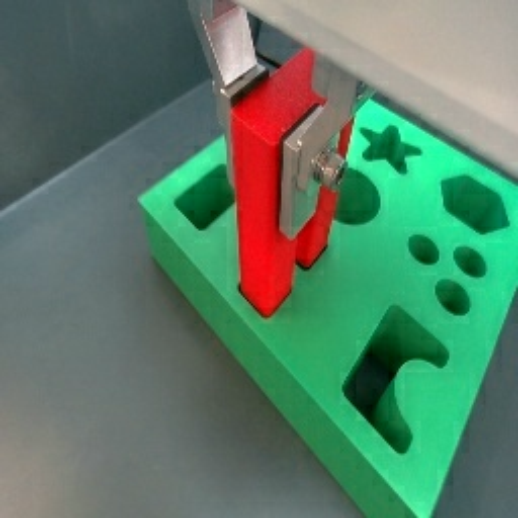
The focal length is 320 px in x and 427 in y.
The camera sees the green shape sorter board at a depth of 22.8 centimetres.
